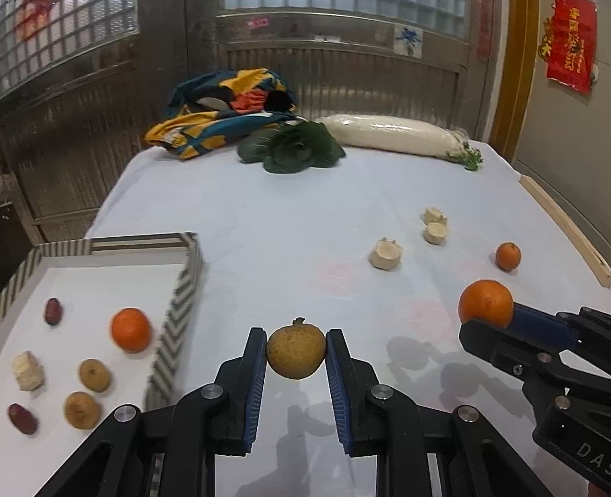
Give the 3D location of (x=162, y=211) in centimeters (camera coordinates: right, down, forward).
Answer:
(-18.8, -5.1, 34.7)

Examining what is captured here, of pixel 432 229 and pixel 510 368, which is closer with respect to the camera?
pixel 510 368

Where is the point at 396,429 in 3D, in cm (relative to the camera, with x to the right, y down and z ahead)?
(2.4, 4.6, 6.1)

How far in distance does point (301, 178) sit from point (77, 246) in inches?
12.35

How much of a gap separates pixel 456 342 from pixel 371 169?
32.6 cm

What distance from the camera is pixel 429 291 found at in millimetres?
252

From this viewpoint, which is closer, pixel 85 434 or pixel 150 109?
pixel 85 434

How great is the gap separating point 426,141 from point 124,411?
23.11 inches

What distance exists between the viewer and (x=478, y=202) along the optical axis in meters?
0.400

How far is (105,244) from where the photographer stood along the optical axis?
0.810 feet

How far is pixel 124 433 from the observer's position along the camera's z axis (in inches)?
2.02

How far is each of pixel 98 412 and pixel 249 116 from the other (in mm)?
521

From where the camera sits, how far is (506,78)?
0.565 metres

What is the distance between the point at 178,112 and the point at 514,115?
901mm

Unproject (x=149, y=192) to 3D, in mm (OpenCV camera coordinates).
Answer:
(-237, -90, 390)

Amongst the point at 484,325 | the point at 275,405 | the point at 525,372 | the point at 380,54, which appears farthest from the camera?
the point at 380,54

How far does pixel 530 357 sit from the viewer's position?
0.290 ft

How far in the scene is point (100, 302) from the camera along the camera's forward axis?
22.1 cm

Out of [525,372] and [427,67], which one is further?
[427,67]

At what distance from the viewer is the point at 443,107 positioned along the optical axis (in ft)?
2.224

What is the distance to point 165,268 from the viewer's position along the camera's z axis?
0.261 metres

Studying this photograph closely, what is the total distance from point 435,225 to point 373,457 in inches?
9.99

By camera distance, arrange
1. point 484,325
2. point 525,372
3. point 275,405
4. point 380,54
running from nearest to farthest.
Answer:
1. point 525,372
2. point 484,325
3. point 275,405
4. point 380,54
